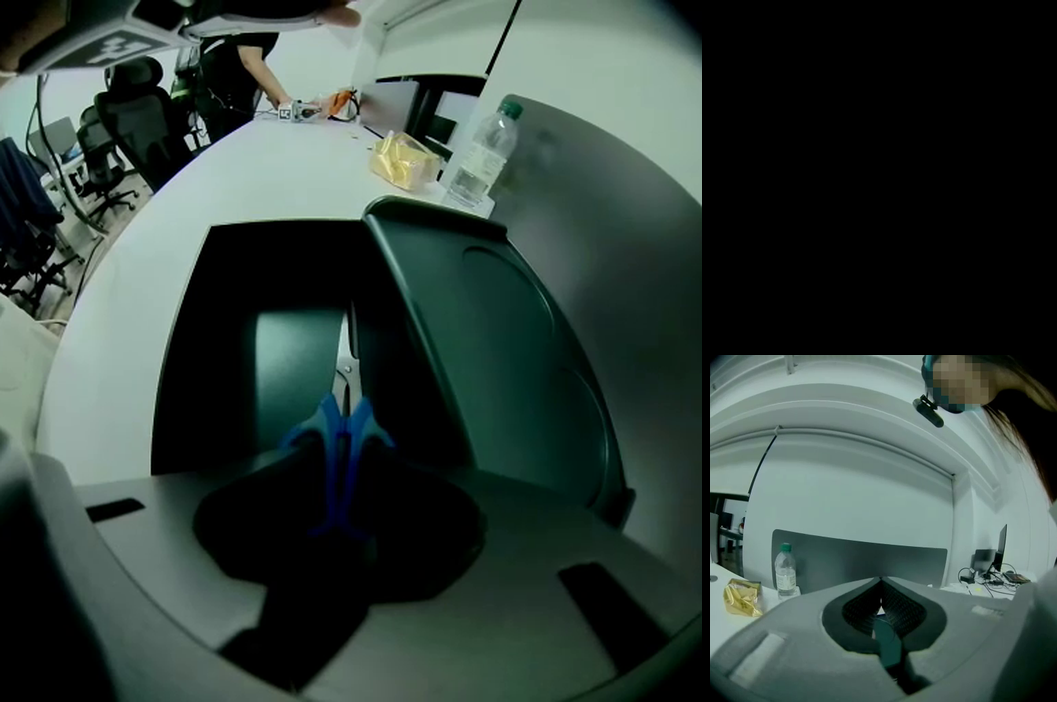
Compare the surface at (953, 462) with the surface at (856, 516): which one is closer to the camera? The surface at (856, 516).
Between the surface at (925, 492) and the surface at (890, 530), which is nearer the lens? The surface at (890, 530).
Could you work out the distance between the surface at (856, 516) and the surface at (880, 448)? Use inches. 24 inches.
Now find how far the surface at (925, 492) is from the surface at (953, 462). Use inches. 18 inches.
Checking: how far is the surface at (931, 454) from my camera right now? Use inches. 30 inches.
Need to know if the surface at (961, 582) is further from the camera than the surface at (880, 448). No.
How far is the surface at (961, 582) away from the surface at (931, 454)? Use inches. 42 inches.
